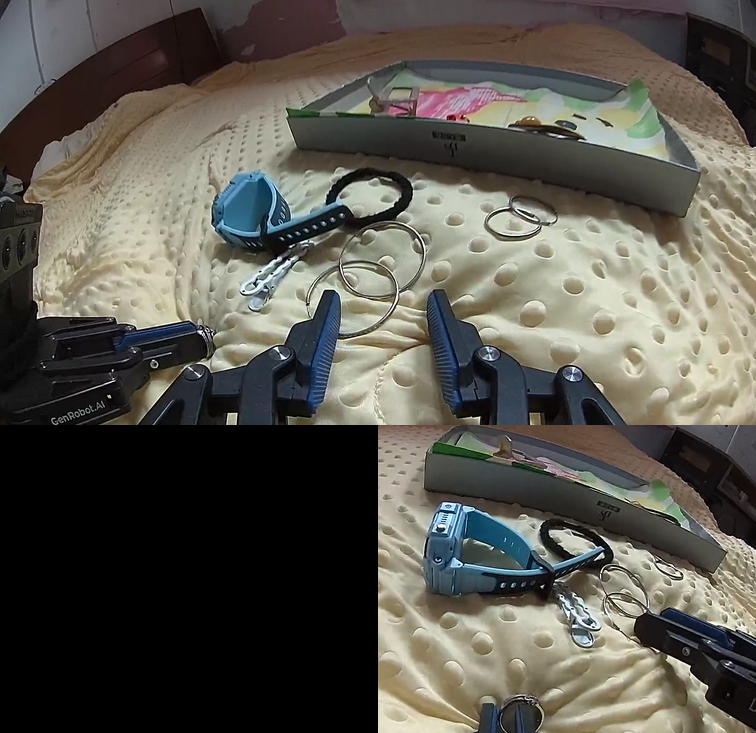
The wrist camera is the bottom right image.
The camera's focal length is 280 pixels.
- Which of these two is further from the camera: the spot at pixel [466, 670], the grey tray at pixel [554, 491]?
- The grey tray at pixel [554, 491]
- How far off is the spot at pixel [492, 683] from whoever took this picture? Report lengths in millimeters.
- 112 millimeters
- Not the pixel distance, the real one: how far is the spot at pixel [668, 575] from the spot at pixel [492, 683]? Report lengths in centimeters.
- 17.6 centimeters
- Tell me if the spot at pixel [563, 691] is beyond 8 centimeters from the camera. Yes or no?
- Yes
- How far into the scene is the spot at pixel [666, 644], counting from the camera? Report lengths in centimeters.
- 14.5 centimeters
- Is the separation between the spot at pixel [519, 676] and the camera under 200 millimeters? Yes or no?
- Yes
